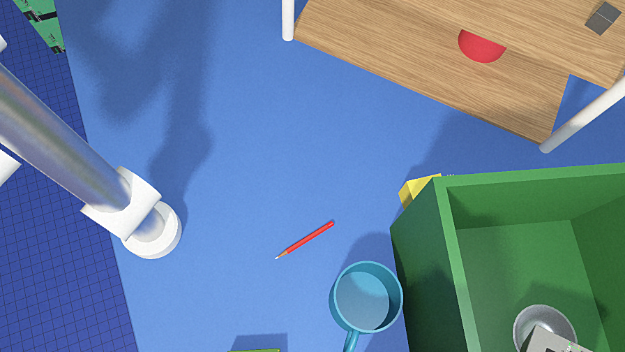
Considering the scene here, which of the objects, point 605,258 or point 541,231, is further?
point 541,231

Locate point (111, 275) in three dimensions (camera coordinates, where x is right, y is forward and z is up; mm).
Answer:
(-634, 1429, -314)

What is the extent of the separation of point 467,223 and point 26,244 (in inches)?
54.89

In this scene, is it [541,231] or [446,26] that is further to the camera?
[446,26]

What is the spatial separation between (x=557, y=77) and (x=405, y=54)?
273 mm

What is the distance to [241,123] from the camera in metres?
0.744

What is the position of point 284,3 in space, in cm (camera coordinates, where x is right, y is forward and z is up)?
(-4.4, 72.2, 27.4)

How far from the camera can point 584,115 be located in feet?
2.113

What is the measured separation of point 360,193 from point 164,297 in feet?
1.073

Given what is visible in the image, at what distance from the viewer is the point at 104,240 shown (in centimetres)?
146.7

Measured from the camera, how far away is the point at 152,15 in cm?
81.1

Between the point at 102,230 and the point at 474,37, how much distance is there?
49.88 inches

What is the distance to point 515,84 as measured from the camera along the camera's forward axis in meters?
0.792

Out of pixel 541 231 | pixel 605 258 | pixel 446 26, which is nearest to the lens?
pixel 605 258

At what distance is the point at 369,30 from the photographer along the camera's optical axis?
2.678ft

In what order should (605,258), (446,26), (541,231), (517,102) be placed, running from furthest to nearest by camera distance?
(446,26)
(517,102)
(541,231)
(605,258)

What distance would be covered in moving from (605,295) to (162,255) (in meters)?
0.636

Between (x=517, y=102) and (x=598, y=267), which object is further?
(x=517, y=102)

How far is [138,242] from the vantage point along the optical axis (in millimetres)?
631

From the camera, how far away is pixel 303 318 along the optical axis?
0.640m

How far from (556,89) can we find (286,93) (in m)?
0.473

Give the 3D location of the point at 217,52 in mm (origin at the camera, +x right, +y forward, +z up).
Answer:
(-167, 791, 217)

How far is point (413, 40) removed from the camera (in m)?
0.813
